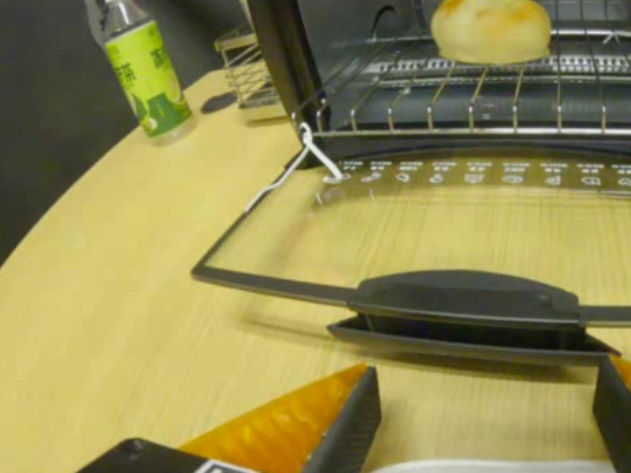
please estimate depth for the green-labelled bottle at 143,62
Give it in m. Answer in JSON. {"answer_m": 0.404}
I need to know which is nearer the camera, the surface at 285,239 or the surface at 468,235. Answer in JSON. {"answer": "surface at 468,235"}
Estimate the distance between the camera and the golden bread roll at 491,24. Give it in m. Answer in JSON. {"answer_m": 0.210}
Please tell me the depth of the surface at 385,106 as seen from the camera. Give it in m. Answer in JSON. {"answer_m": 0.289}
Depth to the surface at 466,292, please. Give it in m. Answer in JSON. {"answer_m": 0.141}
Depth of the surface at 366,388 from the viewer? Give it in m. Answer in JSON. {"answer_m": 0.138}
